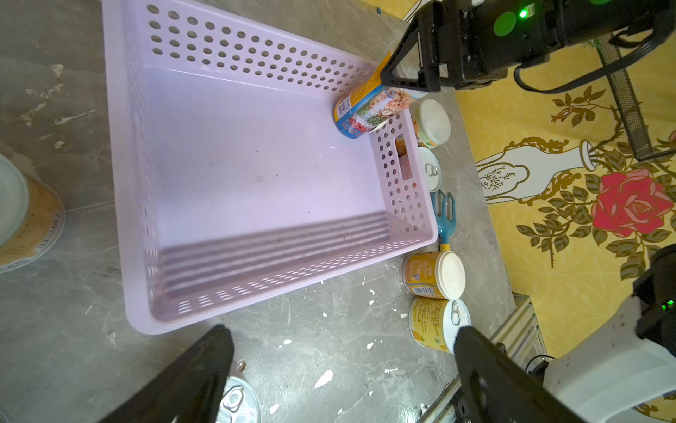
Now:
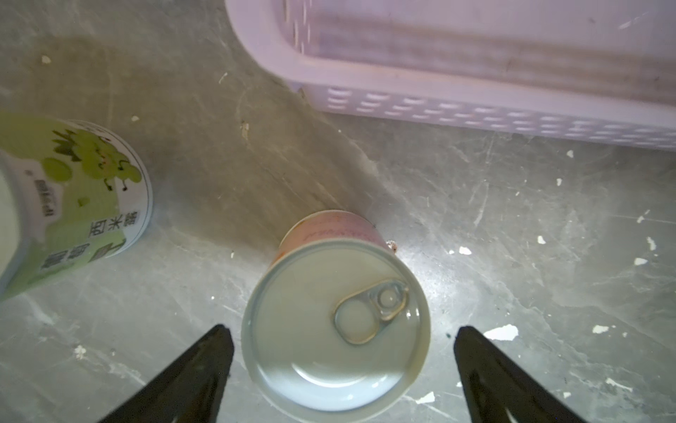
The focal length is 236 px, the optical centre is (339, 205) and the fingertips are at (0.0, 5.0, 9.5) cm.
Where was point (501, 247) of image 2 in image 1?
[306, 329]
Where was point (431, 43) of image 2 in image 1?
[236, 243]
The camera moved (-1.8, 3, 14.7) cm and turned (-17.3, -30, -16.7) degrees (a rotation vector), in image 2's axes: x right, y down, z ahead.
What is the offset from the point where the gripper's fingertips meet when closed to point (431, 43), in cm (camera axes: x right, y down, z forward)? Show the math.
Match in image 1: (236, 243)
Lens distortion: small, but non-square pixels can throw off triangulation
Depth by eye ≈ 13.9 cm
Right of the camera ≈ 5.4 cm
Down from the camera ≈ -9.0 cm
From the fingertips = (right, down, depth) - fingertips = (5.4, -9.0, 13.9) - (0.0, 5.0, 9.5) = (5.4, -14.0, 4.4) cm
Would closing now pinch that exact spot? no
